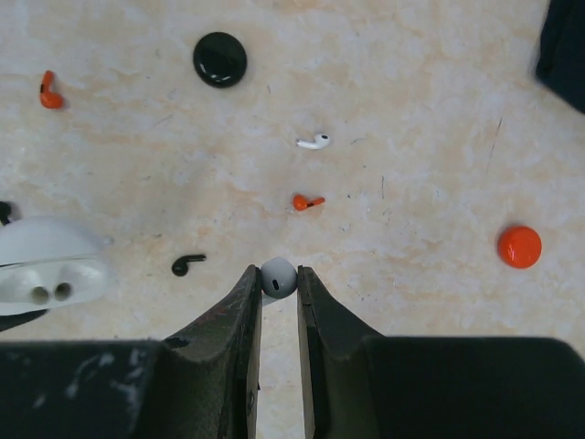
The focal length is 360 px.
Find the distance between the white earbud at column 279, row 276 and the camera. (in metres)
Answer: 0.139
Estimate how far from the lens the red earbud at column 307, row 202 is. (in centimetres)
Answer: 34.9
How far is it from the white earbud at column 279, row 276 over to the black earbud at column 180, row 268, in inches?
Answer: 8.6
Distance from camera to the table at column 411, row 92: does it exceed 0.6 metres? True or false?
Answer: false
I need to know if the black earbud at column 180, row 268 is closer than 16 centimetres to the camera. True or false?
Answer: false
